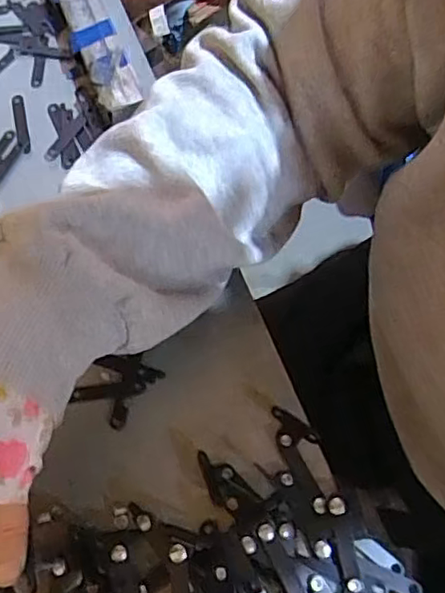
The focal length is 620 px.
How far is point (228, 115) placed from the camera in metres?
0.310

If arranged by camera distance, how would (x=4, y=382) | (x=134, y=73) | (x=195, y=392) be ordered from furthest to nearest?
1. (x=134, y=73)
2. (x=195, y=392)
3. (x=4, y=382)

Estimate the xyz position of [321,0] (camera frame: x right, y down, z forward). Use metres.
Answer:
(0.048, -0.146, 0.311)

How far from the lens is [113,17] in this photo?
452mm

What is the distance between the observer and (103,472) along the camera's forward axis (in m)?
0.337

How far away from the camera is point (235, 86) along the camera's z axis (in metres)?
0.313

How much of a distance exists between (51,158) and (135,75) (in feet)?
0.272

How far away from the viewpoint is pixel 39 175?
1.379 ft

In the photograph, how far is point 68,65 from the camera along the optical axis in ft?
1.507

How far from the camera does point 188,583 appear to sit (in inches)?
11.57

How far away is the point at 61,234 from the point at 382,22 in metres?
0.171

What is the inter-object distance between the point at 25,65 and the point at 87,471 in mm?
308

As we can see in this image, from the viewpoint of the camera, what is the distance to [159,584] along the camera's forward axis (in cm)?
31.1

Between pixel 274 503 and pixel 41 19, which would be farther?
pixel 41 19

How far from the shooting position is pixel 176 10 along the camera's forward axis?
935 mm

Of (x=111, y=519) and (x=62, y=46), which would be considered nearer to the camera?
(x=111, y=519)

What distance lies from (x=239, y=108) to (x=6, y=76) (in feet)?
0.788

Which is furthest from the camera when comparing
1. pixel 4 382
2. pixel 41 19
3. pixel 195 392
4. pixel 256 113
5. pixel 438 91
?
pixel 41 19

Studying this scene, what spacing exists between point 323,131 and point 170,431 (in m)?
0.181

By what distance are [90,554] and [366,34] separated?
0.282 metres

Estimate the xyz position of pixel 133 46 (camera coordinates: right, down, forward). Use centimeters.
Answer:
(-6.4, -17.7, 43.6)

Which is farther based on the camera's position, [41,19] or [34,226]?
[41,19]

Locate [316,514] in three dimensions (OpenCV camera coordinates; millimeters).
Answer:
(47, 111, 317)
